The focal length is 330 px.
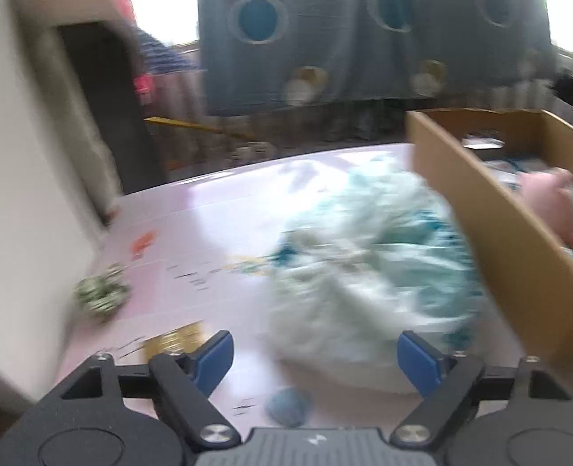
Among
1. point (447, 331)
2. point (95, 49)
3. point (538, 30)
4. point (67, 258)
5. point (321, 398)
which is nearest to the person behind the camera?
point (447, 331)

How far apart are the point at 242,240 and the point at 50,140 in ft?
1.116

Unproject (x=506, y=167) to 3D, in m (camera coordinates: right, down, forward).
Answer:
(0.353, -0.114, 0.450)

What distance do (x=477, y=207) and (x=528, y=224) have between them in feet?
0.281

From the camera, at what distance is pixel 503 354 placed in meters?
0.248

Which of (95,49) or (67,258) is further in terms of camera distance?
(95,49)

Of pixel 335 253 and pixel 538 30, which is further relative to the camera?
pixel 538 30

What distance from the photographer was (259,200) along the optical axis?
51.5cm

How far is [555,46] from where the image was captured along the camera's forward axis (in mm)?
1067

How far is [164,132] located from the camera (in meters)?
1.517

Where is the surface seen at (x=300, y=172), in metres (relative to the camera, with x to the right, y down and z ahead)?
(0.022, -0.103, 0.562)

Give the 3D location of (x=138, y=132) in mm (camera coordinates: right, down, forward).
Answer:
(-404, -277, 818)

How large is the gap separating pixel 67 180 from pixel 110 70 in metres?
0.376

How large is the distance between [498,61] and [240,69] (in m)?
1.183

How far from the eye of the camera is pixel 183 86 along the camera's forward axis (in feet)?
4.693

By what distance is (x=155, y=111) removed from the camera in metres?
1.511

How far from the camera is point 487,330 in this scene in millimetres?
275

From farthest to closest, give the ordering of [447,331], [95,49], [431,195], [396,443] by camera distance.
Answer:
[95,49], [431,195], [447,331], [396,443]

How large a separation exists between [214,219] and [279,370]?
10.67 inches

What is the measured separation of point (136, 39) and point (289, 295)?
63.4cm

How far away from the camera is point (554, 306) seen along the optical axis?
0.656 ft

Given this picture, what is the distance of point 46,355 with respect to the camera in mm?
324

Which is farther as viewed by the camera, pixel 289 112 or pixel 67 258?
pixel 289 112
